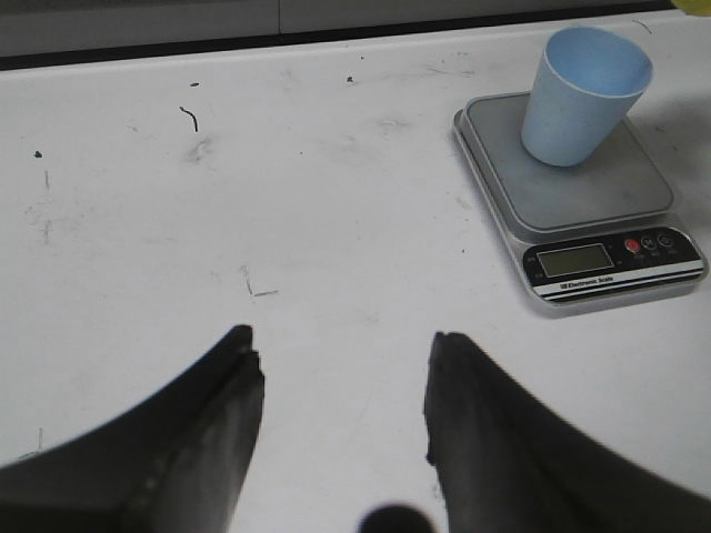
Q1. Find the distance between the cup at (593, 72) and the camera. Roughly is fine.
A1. ~16 in

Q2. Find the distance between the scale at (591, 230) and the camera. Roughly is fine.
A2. ~16 in

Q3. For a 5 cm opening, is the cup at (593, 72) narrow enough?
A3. nope

